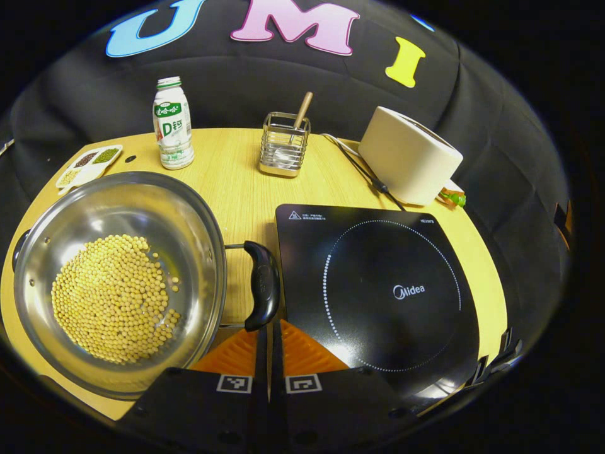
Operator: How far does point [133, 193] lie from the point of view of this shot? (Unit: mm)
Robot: 177 millimeters.
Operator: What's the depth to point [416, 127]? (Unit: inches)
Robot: 11.2 inches.
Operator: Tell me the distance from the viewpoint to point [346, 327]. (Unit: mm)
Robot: 145 millimeters.
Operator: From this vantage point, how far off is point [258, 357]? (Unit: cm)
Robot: 8.4 centimeters.
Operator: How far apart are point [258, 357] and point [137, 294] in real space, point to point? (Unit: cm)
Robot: 16.2 centimeters.
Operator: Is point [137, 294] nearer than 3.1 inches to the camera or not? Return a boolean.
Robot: False
